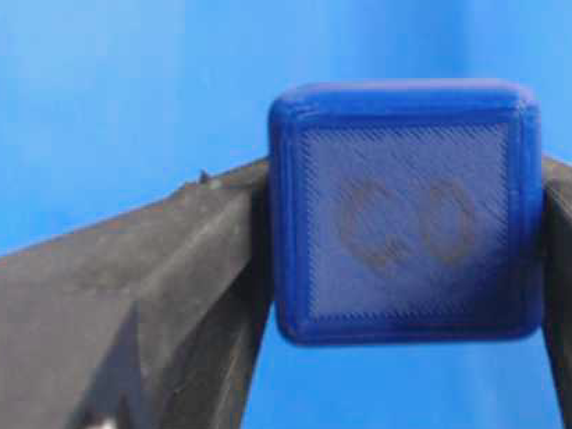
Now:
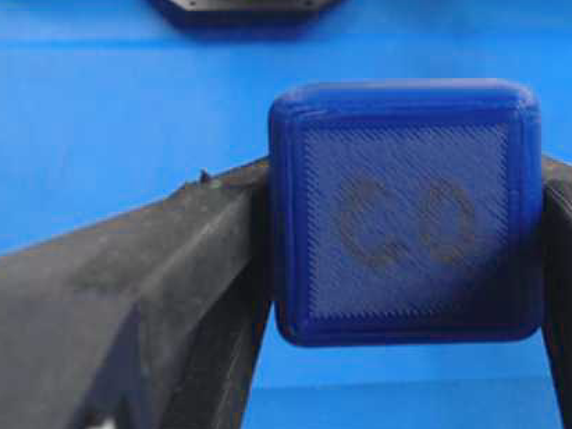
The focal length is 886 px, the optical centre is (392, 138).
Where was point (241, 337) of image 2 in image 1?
on the gripper
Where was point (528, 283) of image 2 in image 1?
moved
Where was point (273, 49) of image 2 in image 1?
out of view
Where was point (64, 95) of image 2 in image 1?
out of view
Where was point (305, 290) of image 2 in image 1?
moved
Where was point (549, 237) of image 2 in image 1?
on the gripper
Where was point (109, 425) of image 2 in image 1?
on the gripper
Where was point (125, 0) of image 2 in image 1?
out of view
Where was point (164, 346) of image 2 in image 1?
on the gripper
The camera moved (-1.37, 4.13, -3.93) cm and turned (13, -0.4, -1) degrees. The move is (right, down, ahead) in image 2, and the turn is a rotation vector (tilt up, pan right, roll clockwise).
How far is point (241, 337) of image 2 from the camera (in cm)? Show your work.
Same point in image 1: it moves with the camera, so can't triangulate
Estimated depth ≈ 13.7 cm
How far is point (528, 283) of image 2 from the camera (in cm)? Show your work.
Same point in image 1: it moved, so can't triangulate
Estimated depth ≈ 13.8 cm
